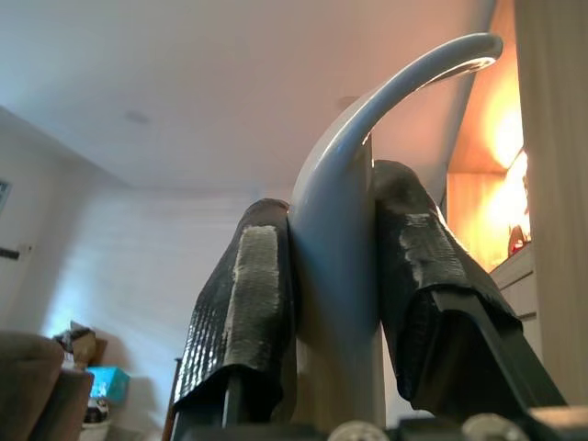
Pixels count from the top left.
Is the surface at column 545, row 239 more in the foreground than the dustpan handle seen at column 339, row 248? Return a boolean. false
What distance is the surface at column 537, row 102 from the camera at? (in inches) Roughly 34.0 in from the viewpoint.
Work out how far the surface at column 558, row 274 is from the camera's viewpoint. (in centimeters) The surface at column 558, row 274 sits about 75.7 cm away.
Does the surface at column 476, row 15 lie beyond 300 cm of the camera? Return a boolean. false
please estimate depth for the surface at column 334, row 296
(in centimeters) About 7.6 cm.
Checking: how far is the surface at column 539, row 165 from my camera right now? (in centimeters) Somewhere near 82.0 cm.
